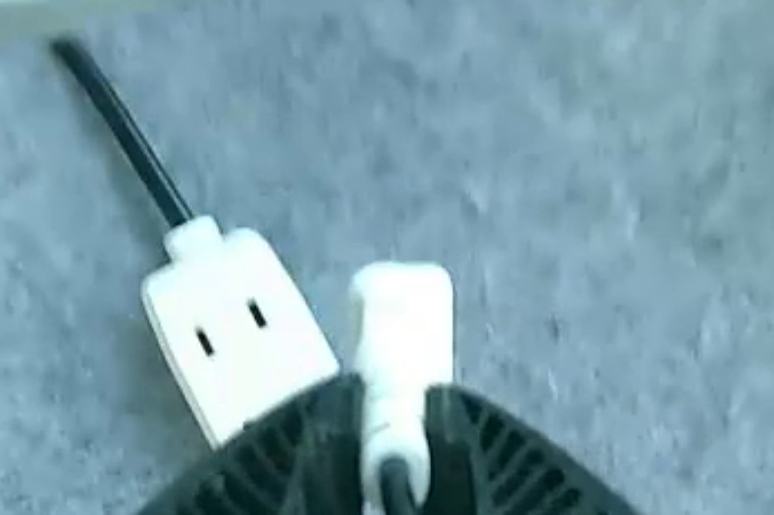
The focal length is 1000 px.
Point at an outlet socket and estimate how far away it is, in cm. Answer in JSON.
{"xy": [235, 342], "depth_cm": 21.1}
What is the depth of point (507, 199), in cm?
23.1
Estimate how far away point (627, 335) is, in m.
0.226
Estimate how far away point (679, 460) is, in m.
0.222
